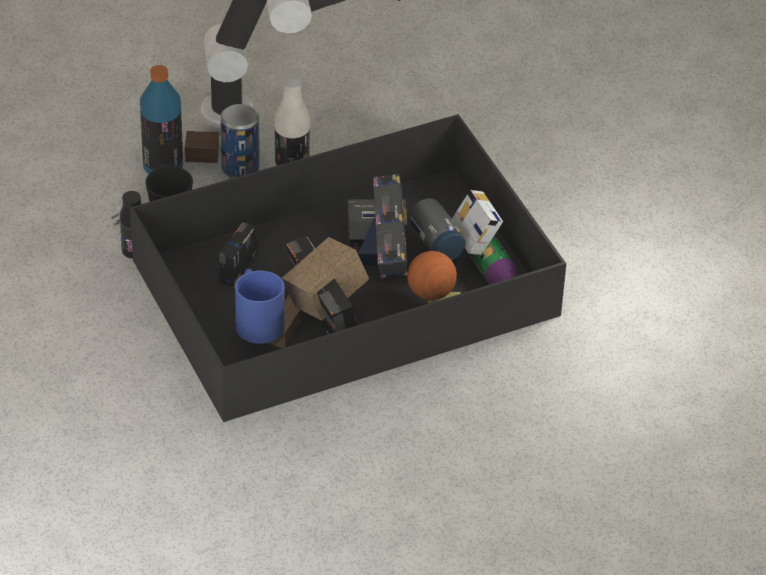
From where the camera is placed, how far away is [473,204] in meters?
4.368

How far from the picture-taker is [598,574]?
3.968 m

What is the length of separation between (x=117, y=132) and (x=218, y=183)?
1.125ft

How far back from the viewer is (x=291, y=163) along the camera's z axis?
14.524 ft

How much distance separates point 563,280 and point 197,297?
0.603m

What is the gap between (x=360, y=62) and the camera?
15.772 ft

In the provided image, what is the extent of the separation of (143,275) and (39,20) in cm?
71.5

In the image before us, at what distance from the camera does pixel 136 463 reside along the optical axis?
4.102 metres

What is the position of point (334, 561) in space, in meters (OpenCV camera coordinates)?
(-0.072, 0.411, 3.973)

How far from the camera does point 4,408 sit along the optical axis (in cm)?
417.6

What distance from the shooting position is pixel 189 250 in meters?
4.440

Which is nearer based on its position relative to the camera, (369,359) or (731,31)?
(369,359)

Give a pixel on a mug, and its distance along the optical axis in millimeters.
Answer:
[259, 306], 4183 millimeters

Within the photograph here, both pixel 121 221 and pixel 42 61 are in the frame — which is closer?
pixel 121 221

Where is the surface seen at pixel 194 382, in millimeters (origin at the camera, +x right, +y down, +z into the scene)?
(-301, 151, 4228)

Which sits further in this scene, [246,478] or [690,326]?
[690,326]

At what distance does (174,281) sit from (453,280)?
0.455 m

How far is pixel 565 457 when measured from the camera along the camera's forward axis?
13.562ft
